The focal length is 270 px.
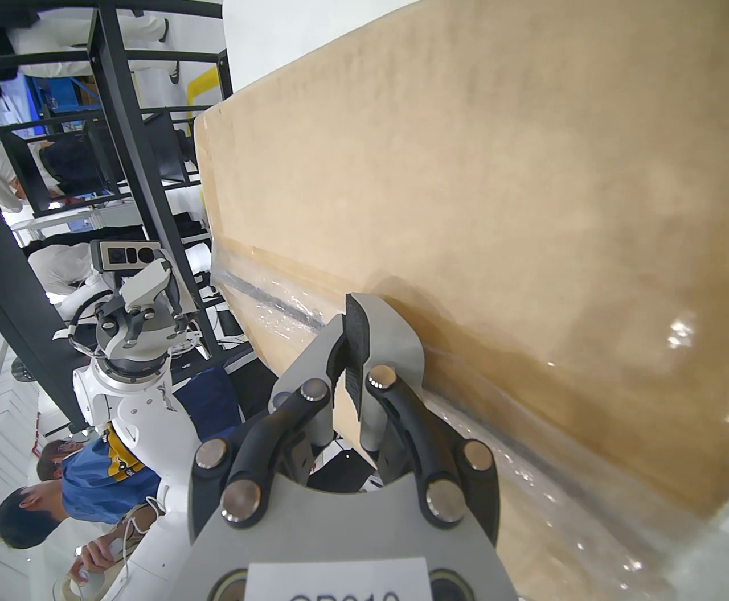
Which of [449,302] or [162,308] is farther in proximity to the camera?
[162,308]

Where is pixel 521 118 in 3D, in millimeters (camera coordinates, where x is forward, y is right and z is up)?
(62, 39, 43)

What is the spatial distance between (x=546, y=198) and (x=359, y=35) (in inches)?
3.15

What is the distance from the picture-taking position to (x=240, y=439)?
7.3 centimetres

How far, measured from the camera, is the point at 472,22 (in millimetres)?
61

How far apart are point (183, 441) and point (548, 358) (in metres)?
0.465

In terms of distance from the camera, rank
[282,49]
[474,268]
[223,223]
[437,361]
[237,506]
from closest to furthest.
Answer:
1. [237,506]
2. [474,268]
3. [437,361]
4. [223,223]
5. [282,49]

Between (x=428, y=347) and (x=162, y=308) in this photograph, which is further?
(x=162, y=308)

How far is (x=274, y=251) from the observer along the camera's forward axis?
0.177 m

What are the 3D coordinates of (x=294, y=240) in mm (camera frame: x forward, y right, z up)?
(155, -36, 32)

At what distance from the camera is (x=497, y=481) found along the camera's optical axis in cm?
6.1

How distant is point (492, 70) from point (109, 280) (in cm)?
36.8

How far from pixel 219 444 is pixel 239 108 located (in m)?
0.170

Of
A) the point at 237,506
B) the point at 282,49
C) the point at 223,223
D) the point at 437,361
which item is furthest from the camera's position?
the point at 282,49

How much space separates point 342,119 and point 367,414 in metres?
0.106

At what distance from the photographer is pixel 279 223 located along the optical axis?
161 mm

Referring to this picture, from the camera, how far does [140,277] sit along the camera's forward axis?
21.4 centimetres

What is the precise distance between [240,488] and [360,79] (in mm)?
122

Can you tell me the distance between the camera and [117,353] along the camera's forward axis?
24.6cm

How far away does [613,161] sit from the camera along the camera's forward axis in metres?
0.052

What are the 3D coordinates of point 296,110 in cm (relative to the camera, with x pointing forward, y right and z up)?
(11.8, -2.7, 8.3)

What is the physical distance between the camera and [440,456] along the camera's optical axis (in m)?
0.062

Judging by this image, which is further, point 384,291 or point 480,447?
point 384,291
